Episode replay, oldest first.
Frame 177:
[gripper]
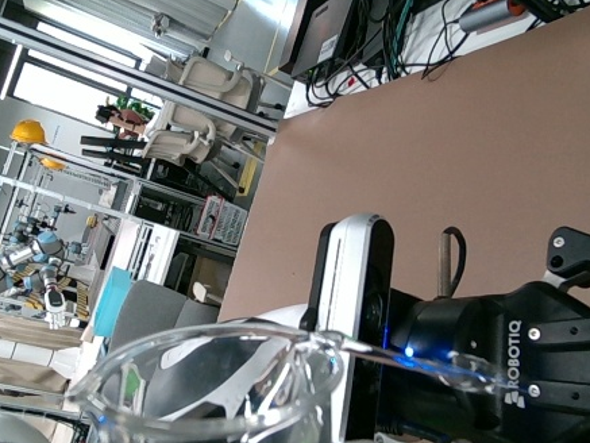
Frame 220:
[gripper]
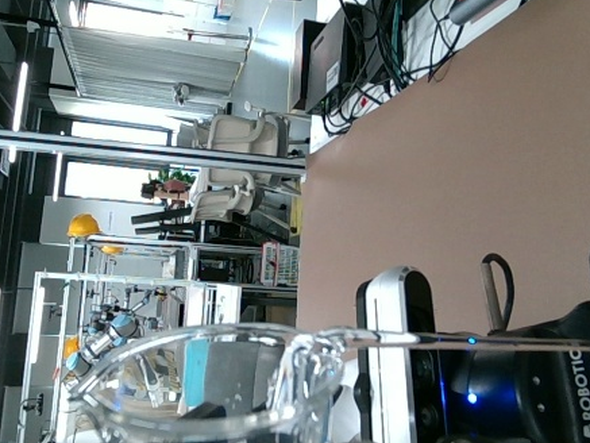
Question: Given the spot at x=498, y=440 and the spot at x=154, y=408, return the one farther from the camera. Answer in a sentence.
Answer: Measured from the camera, the farther of the spot at x=498, y=440 and the spot at x=154, y=408 is the spot at x=498, y=440.

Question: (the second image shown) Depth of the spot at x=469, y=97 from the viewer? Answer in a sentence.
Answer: The spot at x=469, y=97 appears at a camera distance of 0.720 meters.

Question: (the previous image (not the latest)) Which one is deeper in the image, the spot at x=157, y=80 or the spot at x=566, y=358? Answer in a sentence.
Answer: As for the spot at x=566, y=358 and the spot at x=157, y=80, the farther away is the spot at x=157, y=80.

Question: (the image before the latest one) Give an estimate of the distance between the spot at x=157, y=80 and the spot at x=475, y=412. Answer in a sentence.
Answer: The direct distance between the spot at x=157, y=80 and the spot at x=475, y=412 works out to 1.211 meters.

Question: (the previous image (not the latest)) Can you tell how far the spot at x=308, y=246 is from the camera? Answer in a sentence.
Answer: From where the picture was taken, the spot at x=308, y=246 is about 1.043 meters away.

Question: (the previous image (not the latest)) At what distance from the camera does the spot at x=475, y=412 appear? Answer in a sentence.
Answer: The range from the camera to the spot at x=475, y=412 is 0.245 meters.

